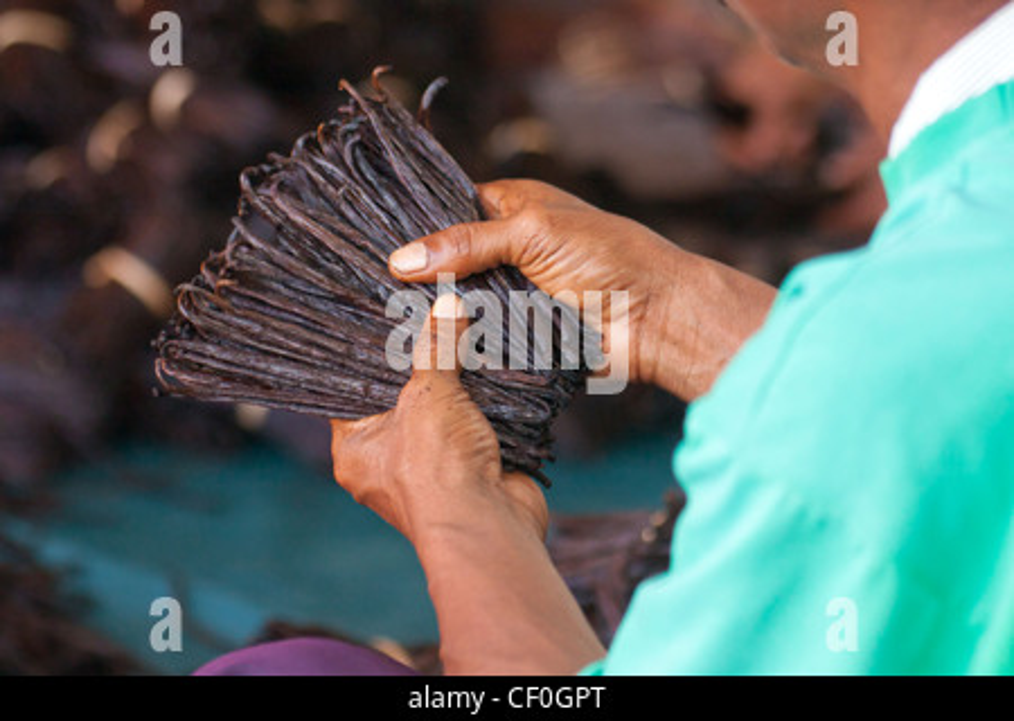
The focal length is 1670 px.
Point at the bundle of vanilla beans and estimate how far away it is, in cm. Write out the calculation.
Location: (345, 285)
Opposite edges: (228, 244), (584, 366)
Size in the image = √((584 - 228)² + (366 - 244)²) = 376 px
True size ≈ 16.0 cm
Depth = focal length × true size / size in the image = 1670 × 16.0 / 376 = 71.1 cm
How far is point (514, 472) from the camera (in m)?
0.694
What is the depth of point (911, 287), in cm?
48.8
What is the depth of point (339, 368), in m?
0.707
